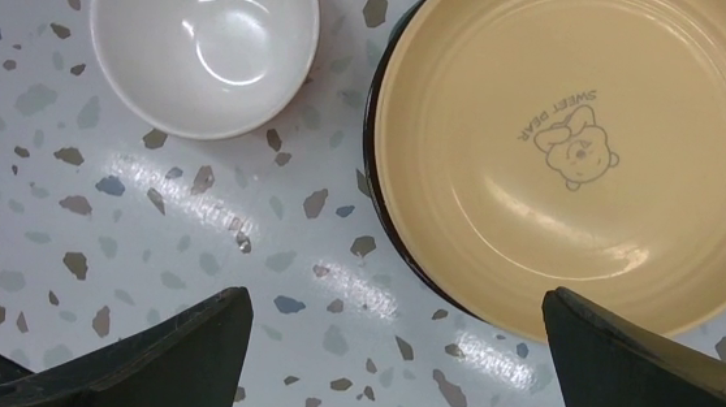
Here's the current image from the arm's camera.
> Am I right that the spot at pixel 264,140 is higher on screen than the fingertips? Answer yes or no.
Yes
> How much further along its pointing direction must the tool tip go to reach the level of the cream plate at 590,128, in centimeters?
12.6
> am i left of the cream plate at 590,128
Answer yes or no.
Yes
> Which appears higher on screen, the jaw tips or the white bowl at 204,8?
The white bowl at 204,8
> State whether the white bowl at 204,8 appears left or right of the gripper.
left
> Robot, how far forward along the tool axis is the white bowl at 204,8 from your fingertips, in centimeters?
21.8
